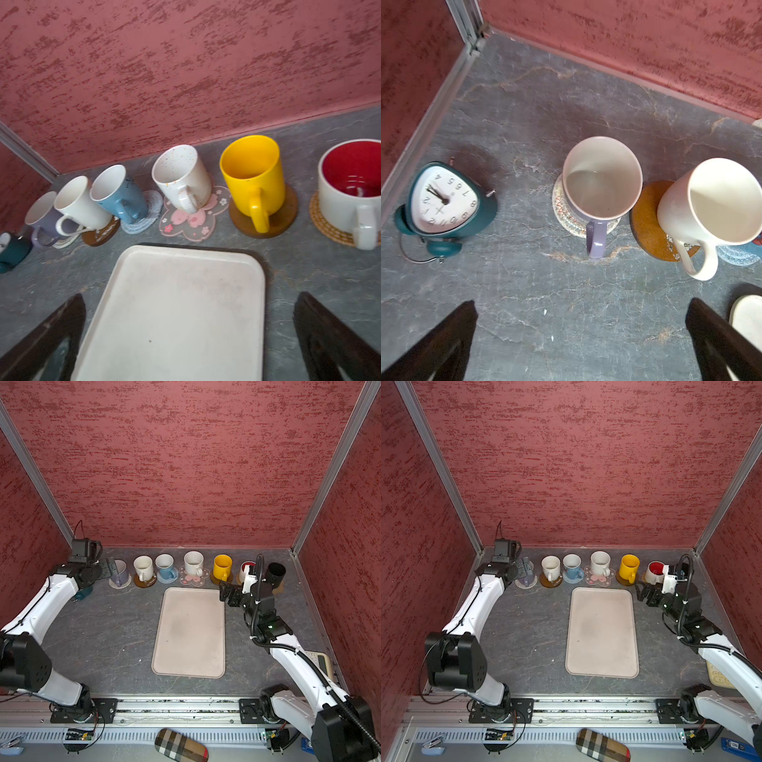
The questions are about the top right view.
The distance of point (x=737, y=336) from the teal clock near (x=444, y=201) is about 10.8 inches.
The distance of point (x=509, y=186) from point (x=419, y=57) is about 9.5 inches.
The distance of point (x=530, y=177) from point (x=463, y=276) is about 5.8 inches.
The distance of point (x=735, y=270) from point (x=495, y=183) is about 14.3 inches.
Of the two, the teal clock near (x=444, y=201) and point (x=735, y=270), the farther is point (x=735, y=270).
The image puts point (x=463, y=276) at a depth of 11.0 inches.
